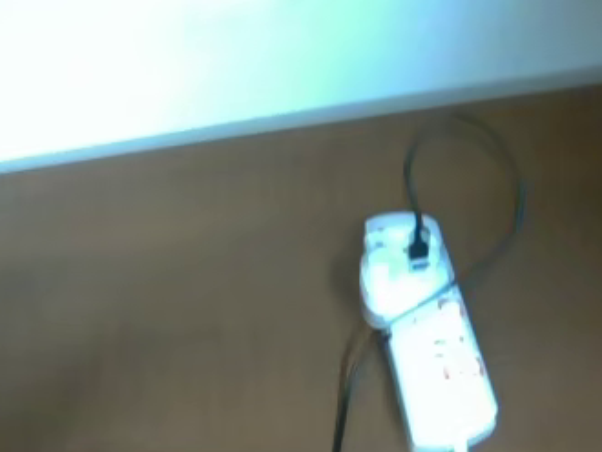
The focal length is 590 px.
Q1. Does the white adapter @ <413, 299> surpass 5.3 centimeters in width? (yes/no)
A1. yes

